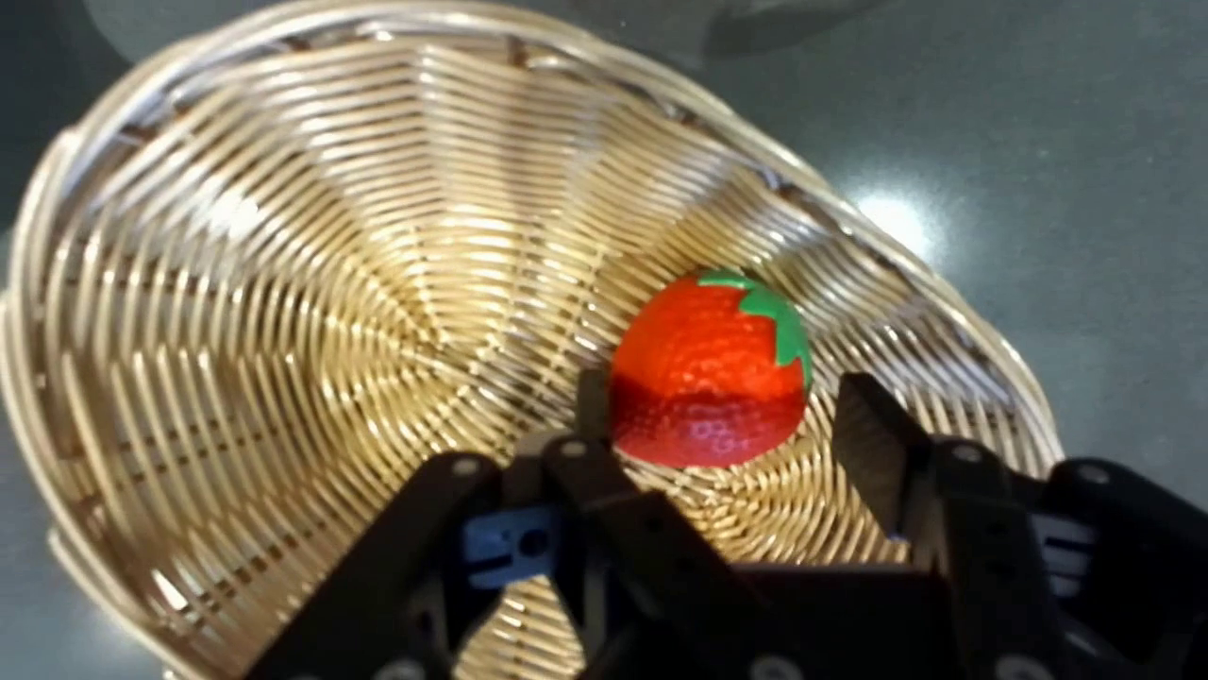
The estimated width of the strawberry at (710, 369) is 5 centimeters.
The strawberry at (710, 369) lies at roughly 15 centimeters from the camera.
